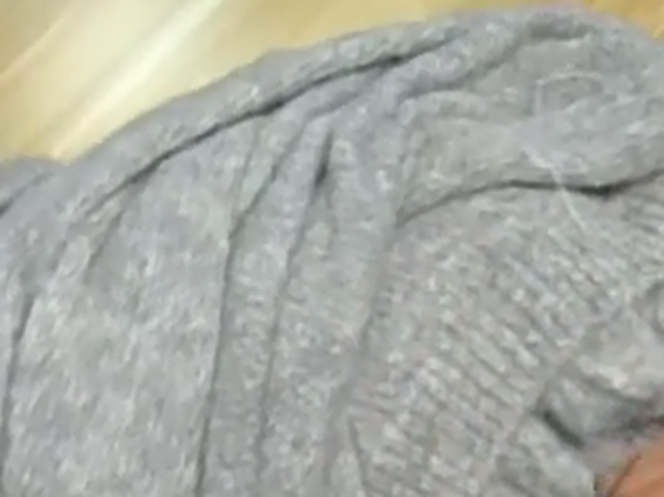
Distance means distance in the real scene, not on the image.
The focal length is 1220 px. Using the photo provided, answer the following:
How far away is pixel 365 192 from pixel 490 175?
64mm

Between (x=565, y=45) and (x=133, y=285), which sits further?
(x=565, y=45)

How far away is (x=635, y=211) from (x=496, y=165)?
2.46 inches

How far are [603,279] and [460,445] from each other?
0.090 m

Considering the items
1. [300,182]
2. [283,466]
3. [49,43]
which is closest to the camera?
[283,466]

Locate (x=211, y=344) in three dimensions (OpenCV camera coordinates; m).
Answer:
(-0.045, 0.036, 0.454)

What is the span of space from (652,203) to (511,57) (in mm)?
106

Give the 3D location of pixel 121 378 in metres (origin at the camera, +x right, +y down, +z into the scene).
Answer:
(-0.078, 0.048, 0.450)

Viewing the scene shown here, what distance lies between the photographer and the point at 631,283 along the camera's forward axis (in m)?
0.495

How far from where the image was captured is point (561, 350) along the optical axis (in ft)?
1.574

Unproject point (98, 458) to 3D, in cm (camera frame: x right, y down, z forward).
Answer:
(-8.6, 7.7, 44.4)

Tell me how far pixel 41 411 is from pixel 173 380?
0.053m

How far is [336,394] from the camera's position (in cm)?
44.8

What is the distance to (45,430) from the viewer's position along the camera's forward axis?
17.77 inches

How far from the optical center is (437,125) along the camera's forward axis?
542mm

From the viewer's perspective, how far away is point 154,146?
19.94 inches

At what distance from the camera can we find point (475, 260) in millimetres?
500

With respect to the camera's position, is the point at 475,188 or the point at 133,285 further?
the point at 475,188

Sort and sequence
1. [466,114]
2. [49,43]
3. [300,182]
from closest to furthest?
[300,182], [466,114], [49,43]

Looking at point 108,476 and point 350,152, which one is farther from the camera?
point 350,152

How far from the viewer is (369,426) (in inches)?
18.30

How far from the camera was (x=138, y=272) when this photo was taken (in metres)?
0.470

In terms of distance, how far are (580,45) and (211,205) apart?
0.679 feet
